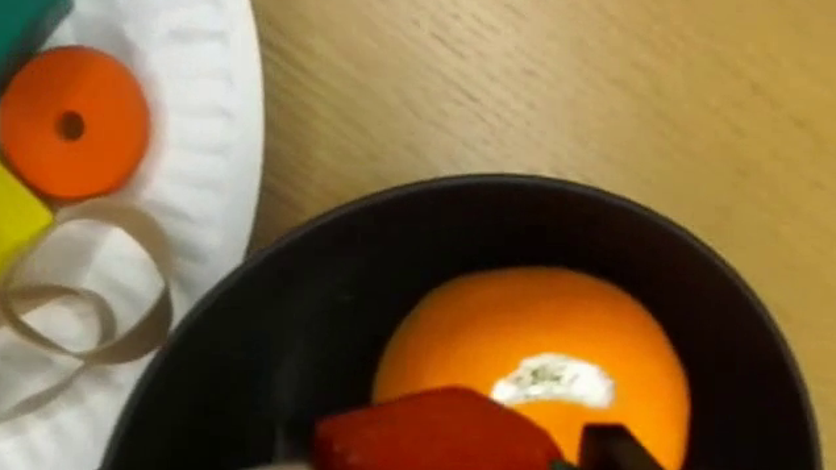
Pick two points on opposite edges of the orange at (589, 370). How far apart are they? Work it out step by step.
Actual size ≈ 6.6 cm
Edge pixels: (408, 315), (690, 401)
Size in the image = sqrt((690 - 408)^2 + (401 - 315)^2) = 295 px
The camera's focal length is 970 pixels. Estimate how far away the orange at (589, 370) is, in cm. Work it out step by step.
Depth = focal length * actual size / size in the image = 970 * 6.6 / 295 = 21.7 cm
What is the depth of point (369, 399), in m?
0.269
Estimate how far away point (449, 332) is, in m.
0.222
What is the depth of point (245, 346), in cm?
24.9
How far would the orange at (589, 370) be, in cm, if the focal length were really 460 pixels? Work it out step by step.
Depth = focal length * actual size / size in the image = 460 * 6.6 / 295 = 10.3 cm
